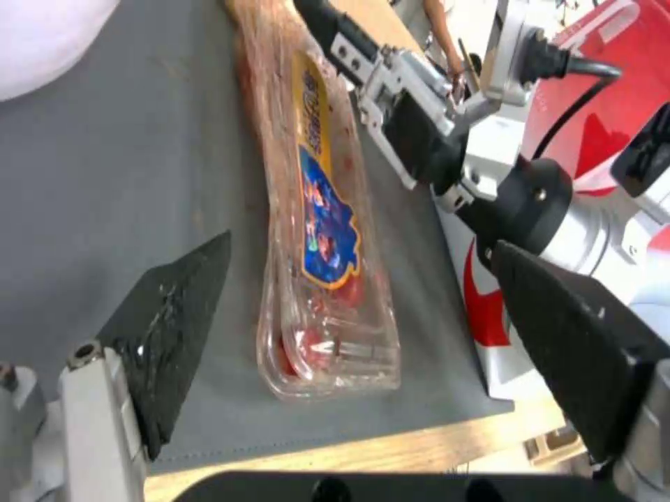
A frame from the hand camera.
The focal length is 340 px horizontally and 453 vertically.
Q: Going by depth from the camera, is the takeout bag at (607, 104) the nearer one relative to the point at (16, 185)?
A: nope
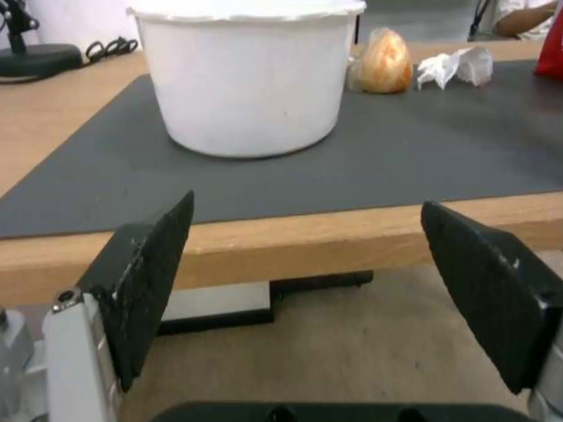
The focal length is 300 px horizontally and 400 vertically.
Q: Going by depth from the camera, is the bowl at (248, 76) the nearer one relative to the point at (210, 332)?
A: yep
